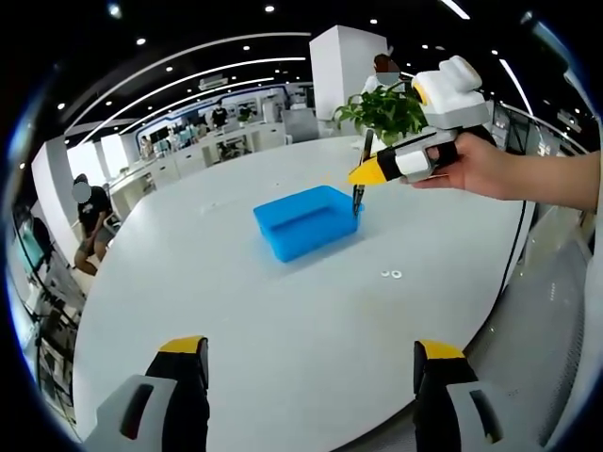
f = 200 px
Guess how far the container located at (303, 221) is from the lens.
1: 22.2cm 2: 12.2cm 3: 73.4cm 4: 40.4cm
Answer:
4
Is distance camera to the potted plant located at (381, 112) smaller than 100cm?
1: Yes 2: No
Answer:
1
Quick one: depth of the point at (254, 327)?
1: 23.5cm 2: 79.0cm 3: 145.1cm 4: 43.1cm
Answer:
1
By how much does the camera's distance to the point at (466, 228) exceed its distance to the point at (374, 396)?
1: 38.7cm 2: 19.0cm
Answer:
2
please estimate depth for the point at (341, 240)
1: 23.3cm 2: 35.2cm
Answer:
2
From the container located at (303, 221), how far is the potted plant located at (381, 112)?
1: 10.4cm 2: 17.6cm 3: 50.7cm 4: 29.9cm
Answer:
3
Of the two, the point at (367, 107) and the point at (464, 249), which one is farther back?
1: the point at (367, 107) 2: the point at (464, 249)
Answer:
1
distance from camera to the washers located at (391, 273)?
1: 59.5cm 2: 264.6cm 3: 125.4cm 4: 28.2cm
Answer:
4
